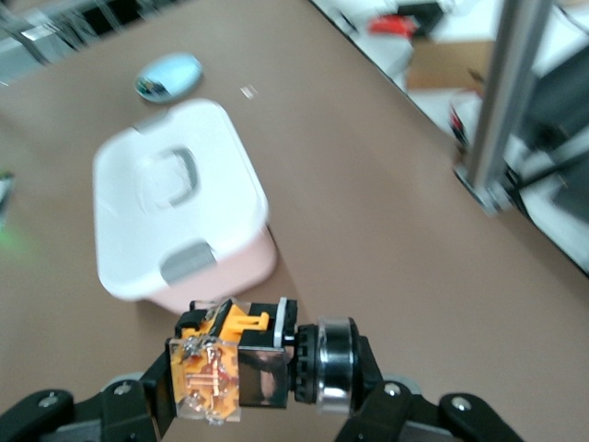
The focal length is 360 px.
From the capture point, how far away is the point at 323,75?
2.764 feet

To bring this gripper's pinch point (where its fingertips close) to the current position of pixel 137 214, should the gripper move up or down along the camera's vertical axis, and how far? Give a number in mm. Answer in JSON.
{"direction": "up", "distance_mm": 72}

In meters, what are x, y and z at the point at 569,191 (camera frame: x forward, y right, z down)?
(0.505, 0.390, -0.045)

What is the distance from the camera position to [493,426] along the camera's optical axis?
94mm

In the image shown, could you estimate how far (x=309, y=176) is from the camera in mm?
672

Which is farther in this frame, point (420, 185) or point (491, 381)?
point (420, 185)

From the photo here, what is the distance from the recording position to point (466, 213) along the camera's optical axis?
0.552m

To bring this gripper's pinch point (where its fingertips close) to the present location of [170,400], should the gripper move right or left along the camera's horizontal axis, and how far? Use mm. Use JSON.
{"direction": "left", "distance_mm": 35}

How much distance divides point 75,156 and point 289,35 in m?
0.654

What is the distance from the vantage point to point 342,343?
0.122 m

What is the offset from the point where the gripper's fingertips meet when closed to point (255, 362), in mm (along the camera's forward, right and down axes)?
(-47, -3, -14)

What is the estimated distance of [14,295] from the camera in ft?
2.218

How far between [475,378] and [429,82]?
559 millimetres

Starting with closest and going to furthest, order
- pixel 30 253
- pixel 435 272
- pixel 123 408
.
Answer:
pixel 123 408 < pixel 435 272 < pixel 30 253

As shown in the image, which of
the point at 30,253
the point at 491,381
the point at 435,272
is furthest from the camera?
the point at 30,253

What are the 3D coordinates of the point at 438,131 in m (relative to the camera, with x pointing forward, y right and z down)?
(0.661, 0.264, -0.170)

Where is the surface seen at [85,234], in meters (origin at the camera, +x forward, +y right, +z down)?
(0.724, -0.433, 0.024)

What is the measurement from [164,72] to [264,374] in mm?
1063

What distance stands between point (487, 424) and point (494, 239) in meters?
0.485

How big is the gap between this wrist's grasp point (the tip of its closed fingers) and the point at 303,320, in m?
0.362

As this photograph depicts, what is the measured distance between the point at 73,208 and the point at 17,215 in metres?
0.159

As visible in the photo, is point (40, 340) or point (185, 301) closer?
point (185, 301)

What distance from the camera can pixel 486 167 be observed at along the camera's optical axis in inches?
20.54

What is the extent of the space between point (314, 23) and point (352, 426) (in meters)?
1.092

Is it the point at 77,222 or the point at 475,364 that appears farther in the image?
the point at 77,222

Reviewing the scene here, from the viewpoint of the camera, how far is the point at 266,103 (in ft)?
2.733

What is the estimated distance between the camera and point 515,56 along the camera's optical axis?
0.384m
